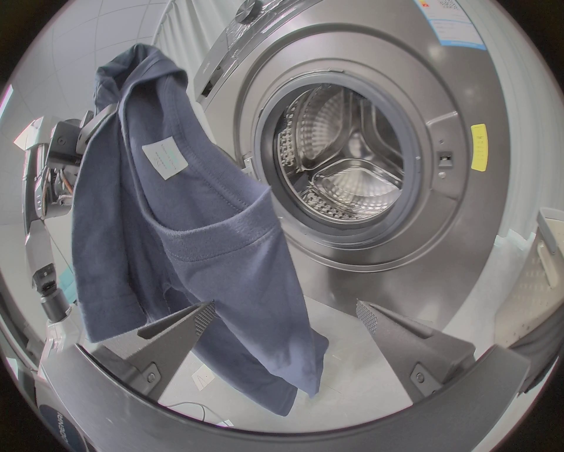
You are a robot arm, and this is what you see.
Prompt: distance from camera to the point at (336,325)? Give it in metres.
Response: 0.433 metres

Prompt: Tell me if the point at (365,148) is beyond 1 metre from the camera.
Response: nope

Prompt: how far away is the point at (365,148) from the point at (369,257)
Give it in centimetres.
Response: 34.8 centimetres

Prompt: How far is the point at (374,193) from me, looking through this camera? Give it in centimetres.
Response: 46.4 centimetres

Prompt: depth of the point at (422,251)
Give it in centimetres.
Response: 19.4 centimetres

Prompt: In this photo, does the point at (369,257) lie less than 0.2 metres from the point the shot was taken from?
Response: nope

